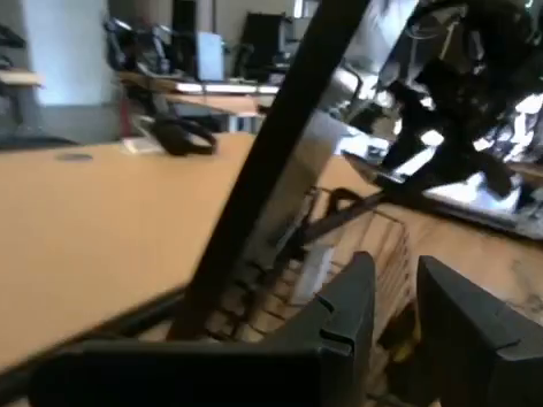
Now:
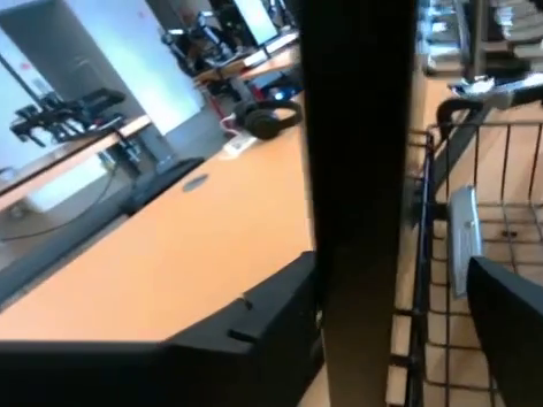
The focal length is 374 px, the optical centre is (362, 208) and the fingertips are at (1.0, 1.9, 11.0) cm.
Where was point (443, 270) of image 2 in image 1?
[284, 289]
